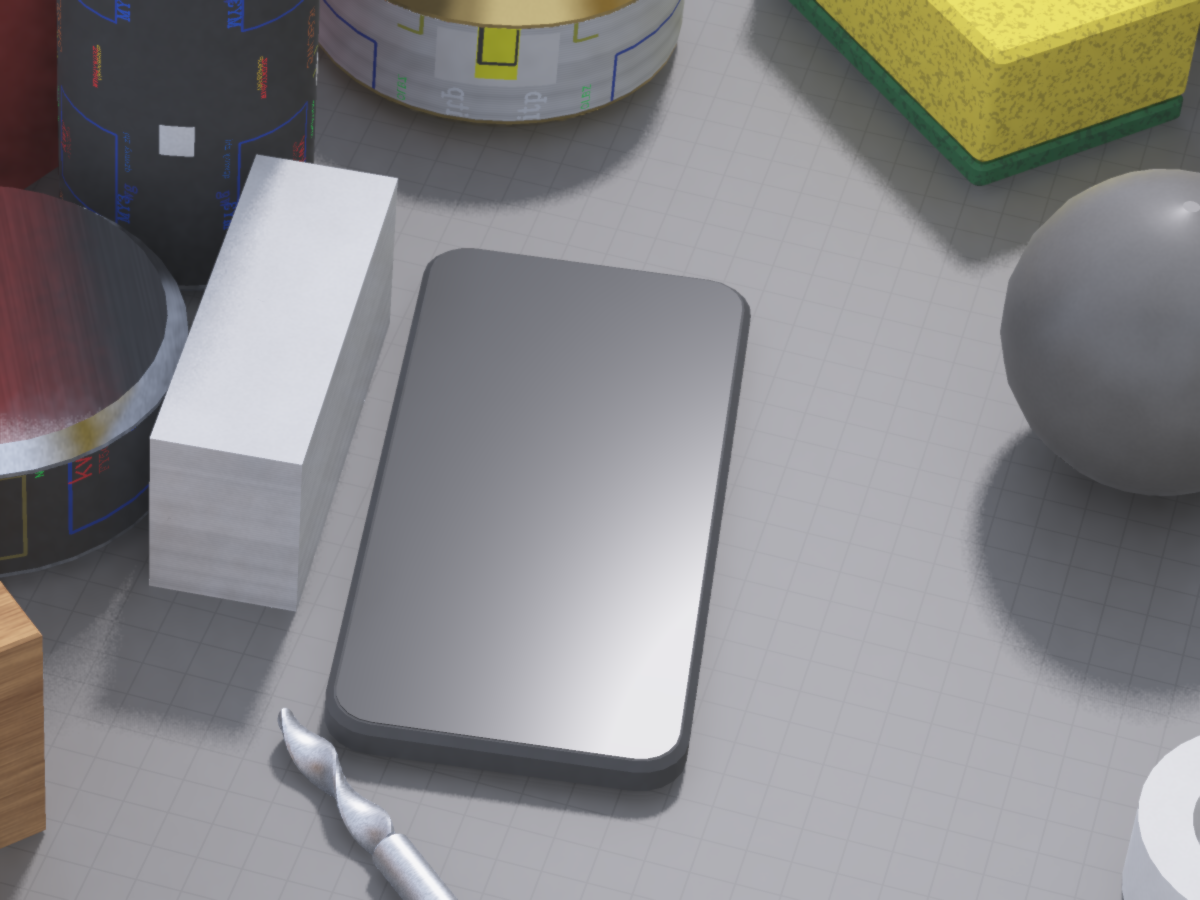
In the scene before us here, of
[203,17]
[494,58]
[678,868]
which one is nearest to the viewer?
[678,868]

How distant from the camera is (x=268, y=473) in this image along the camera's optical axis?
2.669 feet

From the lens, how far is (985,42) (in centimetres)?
92.7

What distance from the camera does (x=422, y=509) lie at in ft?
2.78

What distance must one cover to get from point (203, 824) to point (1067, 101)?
0.27m

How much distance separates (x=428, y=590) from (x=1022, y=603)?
0.12m

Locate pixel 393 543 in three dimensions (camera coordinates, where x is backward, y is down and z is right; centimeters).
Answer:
(-84.1, 1.8, -4.0)

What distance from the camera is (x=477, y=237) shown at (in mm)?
923

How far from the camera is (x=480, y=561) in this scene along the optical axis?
33.03 inches

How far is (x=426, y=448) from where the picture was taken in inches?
33.91

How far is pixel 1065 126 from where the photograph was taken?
3.114 feet

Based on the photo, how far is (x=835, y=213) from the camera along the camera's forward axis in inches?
36.91

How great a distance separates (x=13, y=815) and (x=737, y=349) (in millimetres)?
193

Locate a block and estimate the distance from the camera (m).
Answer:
[272,384], 0.826 m

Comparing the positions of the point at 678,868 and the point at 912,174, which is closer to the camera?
the point at 678,868

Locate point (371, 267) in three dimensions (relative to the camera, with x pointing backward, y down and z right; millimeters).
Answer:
(-858, -36, -45)

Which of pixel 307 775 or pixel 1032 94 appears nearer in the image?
pixel 307 775

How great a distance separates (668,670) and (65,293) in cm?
14.0
